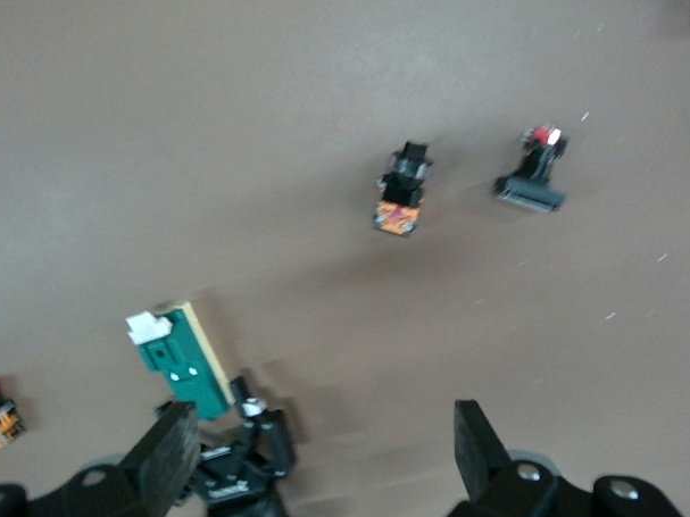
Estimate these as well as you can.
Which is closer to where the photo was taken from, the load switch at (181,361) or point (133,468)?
Point (133,468).
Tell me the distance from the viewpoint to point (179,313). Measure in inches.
Roughly 17.1 inches.
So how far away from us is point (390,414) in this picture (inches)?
Roughly 18.2 inches.
